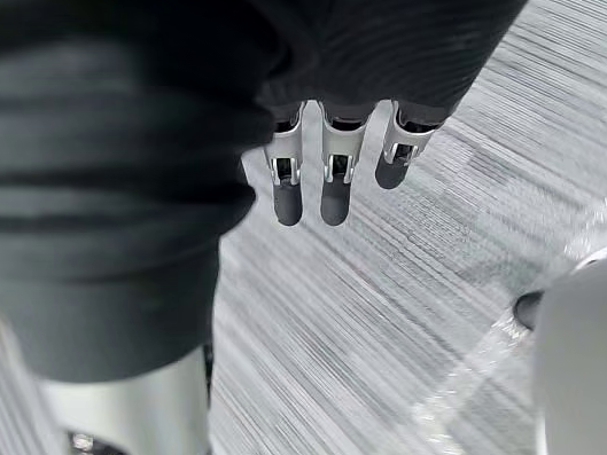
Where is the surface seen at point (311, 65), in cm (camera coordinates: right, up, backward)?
(0.2, 3.5, -7.5)

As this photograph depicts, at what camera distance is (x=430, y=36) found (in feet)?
0.23

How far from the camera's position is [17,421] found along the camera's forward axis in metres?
1.06

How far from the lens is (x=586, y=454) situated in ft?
0.32

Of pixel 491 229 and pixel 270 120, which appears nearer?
pixel 270 120

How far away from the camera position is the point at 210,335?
6.8 centimetres

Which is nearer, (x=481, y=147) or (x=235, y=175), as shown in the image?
(x=235, y=175)

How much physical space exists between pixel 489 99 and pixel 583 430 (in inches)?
20.27

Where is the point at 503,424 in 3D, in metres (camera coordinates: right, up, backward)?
(0.271, -0.268, -0.454)

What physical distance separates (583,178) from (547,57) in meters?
0.18

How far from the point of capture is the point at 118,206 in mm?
48

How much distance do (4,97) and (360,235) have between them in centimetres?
55.8

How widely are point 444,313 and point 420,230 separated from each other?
129 millimetres

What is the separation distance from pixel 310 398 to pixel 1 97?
2.113ft

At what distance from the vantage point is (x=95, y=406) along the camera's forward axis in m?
0.05

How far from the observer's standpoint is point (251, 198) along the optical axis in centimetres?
6.5

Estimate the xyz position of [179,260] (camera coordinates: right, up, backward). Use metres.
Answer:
(-0.020, -0.005, -0.056)

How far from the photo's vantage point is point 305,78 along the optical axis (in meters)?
0.08

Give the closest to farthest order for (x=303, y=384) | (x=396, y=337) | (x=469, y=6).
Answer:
(x=469, y=6) → (x=396, y=337) → (x=303, y=384)

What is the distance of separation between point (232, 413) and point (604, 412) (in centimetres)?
69.9

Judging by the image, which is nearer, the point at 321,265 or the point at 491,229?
the point at 491,229

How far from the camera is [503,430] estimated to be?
1.488ft

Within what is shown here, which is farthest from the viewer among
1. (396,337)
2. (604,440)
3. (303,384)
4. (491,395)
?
(303,384)
